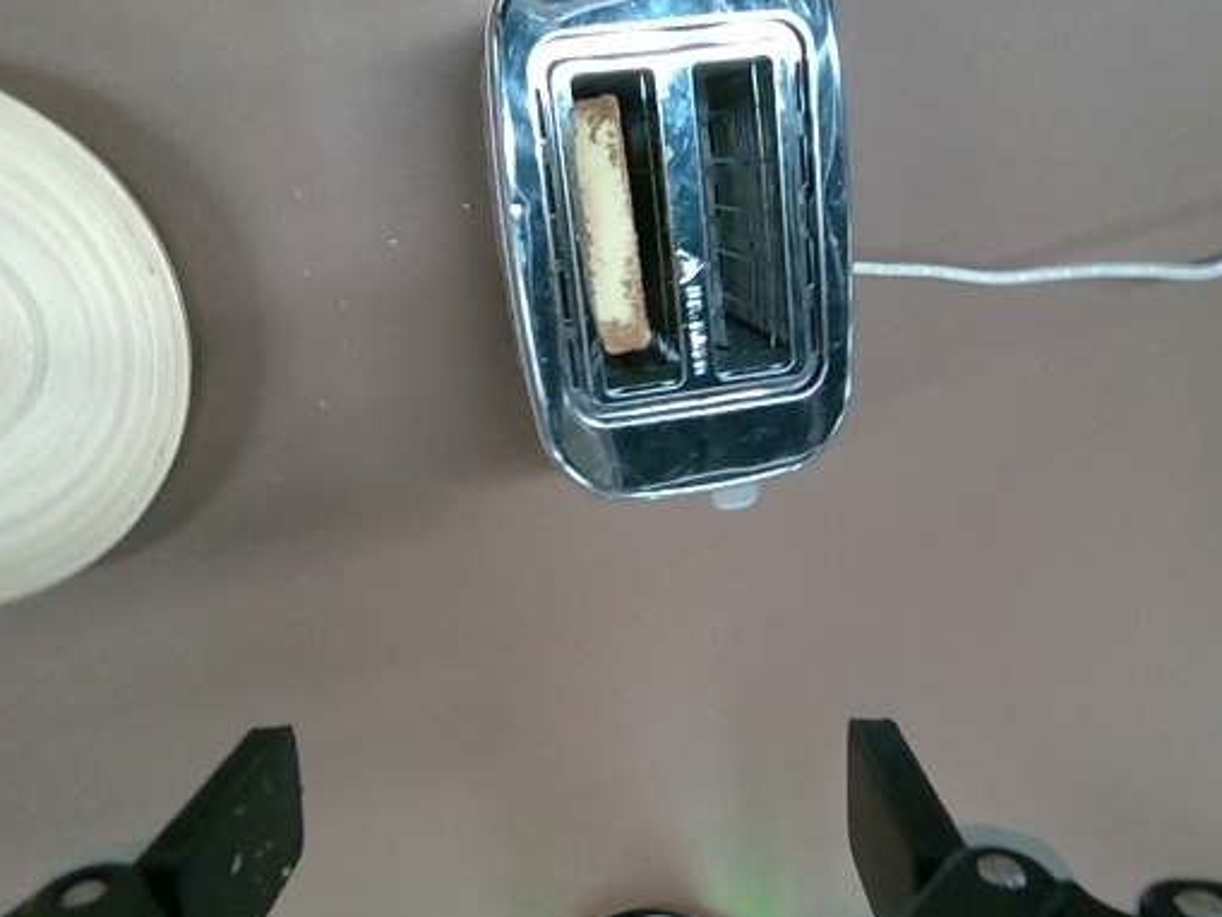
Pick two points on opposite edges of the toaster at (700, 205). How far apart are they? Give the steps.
Physical size ≈ 15.7 cm
Opposite edges: (497, 225), (848, 191)
Size in the image = √((848 - 497)² + (225 - 191)²) = 353 px
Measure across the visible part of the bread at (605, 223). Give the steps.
Physical size ≈ 11.2 cm
Opposite edges: (588, 99), (624, 354)
Size in the image = √((624 - 588)² + (354 - 99)²) = 258 px
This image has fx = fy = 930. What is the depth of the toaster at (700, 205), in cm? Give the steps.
Distance from the camera = focal length × physical size / size in the image = 930 × 15.7 / 353 = 41.4 cm
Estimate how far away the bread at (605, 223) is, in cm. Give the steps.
Distance from the camera = focal length × physical size / size in the image = 930 × 11.2 / 258 = 40.4 cm
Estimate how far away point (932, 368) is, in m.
0.64
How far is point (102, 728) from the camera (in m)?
0.59
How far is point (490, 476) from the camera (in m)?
0.60
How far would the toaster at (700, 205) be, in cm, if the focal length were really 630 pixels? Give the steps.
Distance from the camera = focal length × physical size / size in the image = 630 × 15.7 / 353 = 28.0 cm
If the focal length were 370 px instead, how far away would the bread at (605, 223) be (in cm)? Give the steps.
Distance from the camera = focal length × physical size / size in the image = 370 × 11.2 / 258 = 16.1 cm
